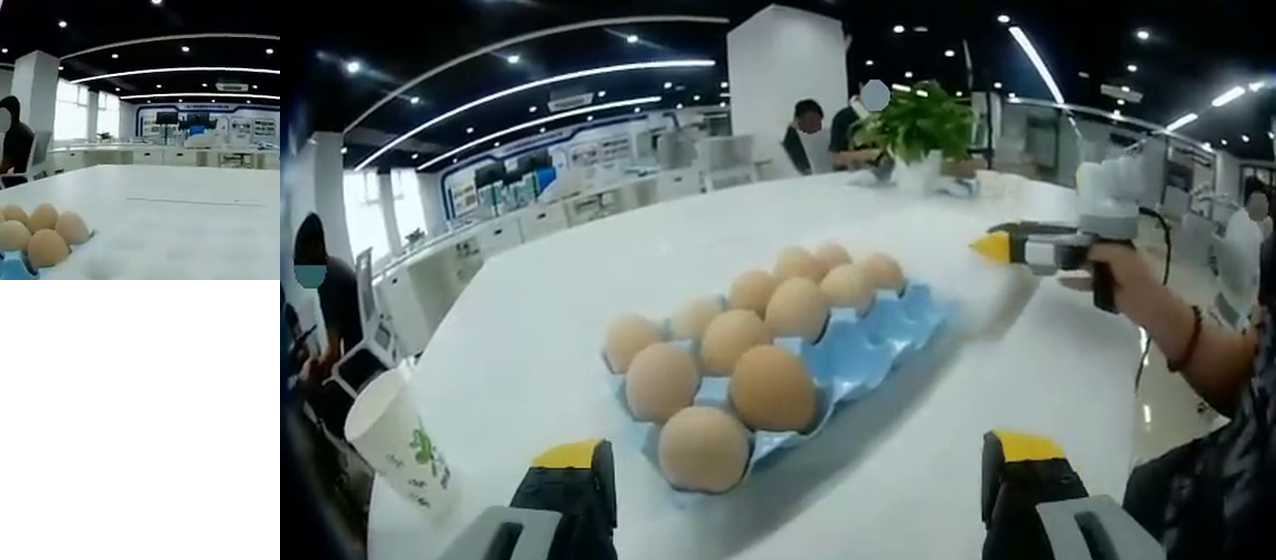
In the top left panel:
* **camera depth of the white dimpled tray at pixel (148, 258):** 18.2 centimeters
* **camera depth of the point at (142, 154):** 295.7 centimeters
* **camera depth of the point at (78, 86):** 600.4 centimeters
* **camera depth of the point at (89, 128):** 605.4 centimeters
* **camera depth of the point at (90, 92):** 638.4 centimeters
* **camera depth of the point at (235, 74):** 514.5 centimeters
